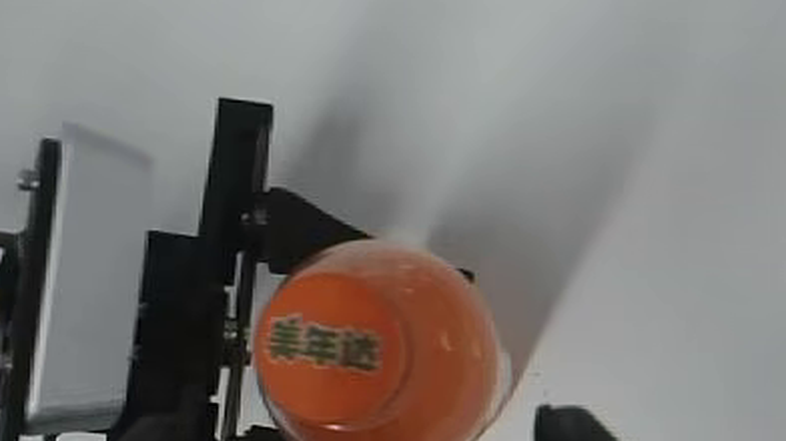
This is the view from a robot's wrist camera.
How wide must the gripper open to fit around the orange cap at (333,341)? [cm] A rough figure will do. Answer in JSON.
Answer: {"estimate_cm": 3}
